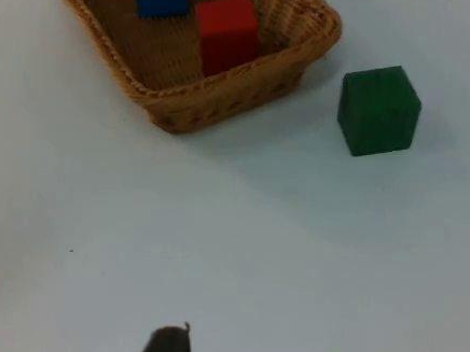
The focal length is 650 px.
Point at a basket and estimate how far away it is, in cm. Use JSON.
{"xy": [151, 56], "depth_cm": 62.5}
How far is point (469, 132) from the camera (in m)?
0.552
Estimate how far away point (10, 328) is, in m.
0.450
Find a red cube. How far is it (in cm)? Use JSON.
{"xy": [227, 24], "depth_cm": 56.5}
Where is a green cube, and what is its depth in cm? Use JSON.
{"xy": [378, 110], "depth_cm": 50.4}
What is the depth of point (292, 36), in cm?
60.7
